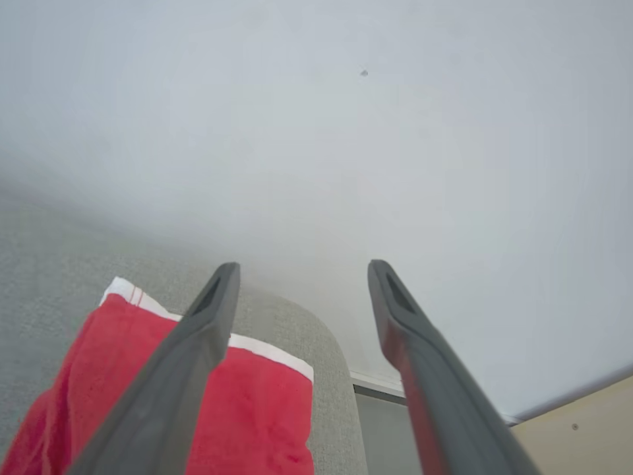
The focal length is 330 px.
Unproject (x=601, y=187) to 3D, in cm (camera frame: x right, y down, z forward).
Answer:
(36.0, -6.3, 39.9)

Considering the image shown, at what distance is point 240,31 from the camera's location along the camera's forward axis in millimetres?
295

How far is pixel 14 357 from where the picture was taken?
16.9 cm

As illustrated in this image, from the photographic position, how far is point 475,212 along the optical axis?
414 mm

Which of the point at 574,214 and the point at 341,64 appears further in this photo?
the point at 574,214

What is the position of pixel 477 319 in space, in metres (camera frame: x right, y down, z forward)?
(0.275, 0.140, 0.535)

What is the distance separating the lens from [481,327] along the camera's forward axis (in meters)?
0.548

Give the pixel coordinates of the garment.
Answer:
(263, 410)

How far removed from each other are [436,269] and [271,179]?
0.887ft

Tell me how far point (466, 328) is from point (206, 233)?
45.7cm

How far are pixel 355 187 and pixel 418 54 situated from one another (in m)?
0.144

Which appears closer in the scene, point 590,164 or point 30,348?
point 30,348

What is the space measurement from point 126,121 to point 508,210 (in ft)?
1.497

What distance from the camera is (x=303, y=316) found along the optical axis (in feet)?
1.161

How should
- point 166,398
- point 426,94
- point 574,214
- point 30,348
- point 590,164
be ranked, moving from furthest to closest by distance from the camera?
point 574,214 > point 590,164 > point 426,94 > point 30,348 > point 166,398

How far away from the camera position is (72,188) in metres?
0.369

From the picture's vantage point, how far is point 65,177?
36.1cm

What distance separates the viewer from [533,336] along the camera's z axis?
57.7 centimetres
